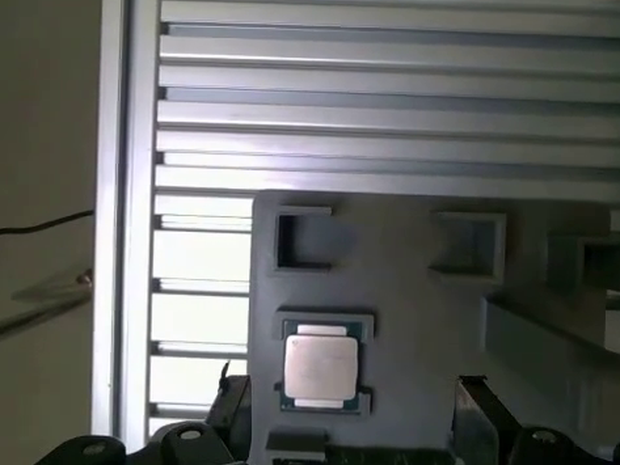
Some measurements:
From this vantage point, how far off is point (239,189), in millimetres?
Roughly 321 mm.
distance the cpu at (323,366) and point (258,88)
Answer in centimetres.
Roughly 17.1 cm.
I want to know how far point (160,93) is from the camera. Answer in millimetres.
Roughly 320 mm.
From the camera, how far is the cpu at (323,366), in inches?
Roughly 11.8 in.
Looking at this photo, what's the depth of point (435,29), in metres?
Roughly 0.314 m.
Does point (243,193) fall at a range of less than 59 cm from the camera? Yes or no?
Yes.
